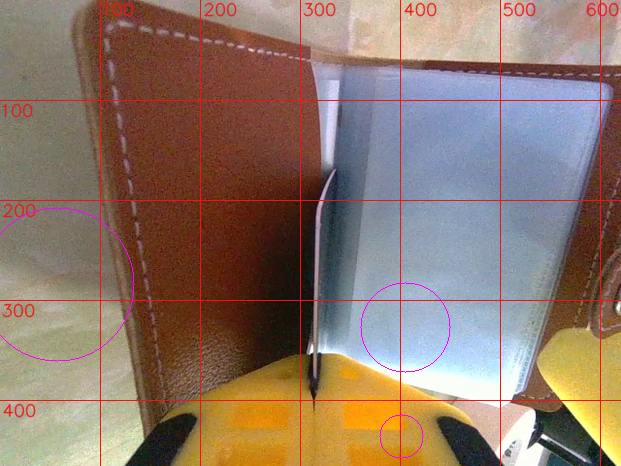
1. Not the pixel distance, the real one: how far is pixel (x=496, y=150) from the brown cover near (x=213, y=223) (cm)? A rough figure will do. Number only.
7
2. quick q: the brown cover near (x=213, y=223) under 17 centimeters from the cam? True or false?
True.
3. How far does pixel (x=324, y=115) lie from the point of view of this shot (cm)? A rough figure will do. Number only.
11
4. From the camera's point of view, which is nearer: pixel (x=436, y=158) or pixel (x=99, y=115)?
pixel (x=99, y=115)
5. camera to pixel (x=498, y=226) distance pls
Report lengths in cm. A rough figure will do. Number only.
11
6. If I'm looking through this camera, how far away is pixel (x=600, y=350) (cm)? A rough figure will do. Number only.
9
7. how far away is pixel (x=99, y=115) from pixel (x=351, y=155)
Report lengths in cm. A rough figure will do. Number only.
7
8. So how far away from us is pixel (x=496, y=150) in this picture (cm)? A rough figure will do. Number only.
10
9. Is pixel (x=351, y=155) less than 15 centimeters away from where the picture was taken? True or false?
True.
